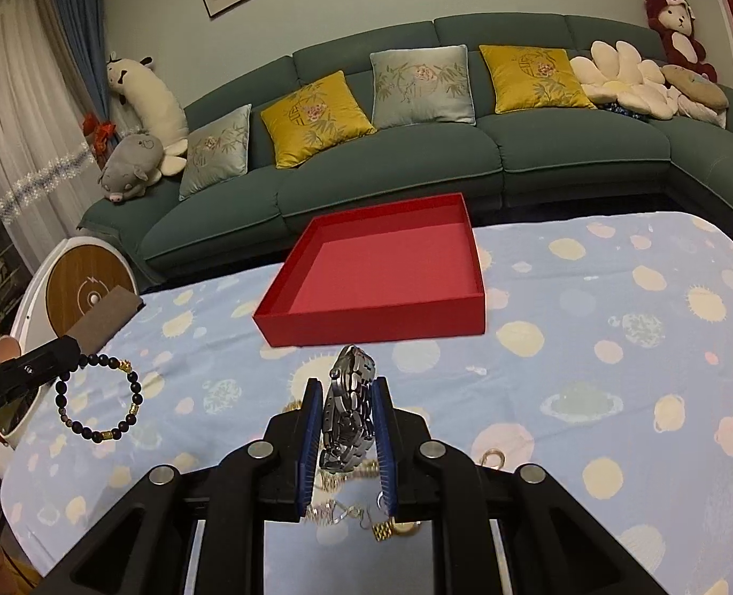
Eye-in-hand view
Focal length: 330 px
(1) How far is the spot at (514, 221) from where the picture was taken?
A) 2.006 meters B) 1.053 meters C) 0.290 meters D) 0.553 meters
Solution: B)
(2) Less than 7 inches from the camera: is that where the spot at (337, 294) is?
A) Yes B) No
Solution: B)
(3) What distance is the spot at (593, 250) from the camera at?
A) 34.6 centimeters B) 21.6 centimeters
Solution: A)
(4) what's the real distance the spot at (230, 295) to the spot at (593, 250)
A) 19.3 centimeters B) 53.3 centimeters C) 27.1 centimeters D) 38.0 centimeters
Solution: B)
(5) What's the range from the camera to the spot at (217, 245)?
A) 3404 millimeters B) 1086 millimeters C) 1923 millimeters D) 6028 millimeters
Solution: B)
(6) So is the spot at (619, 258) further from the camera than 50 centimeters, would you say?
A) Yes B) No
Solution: B)
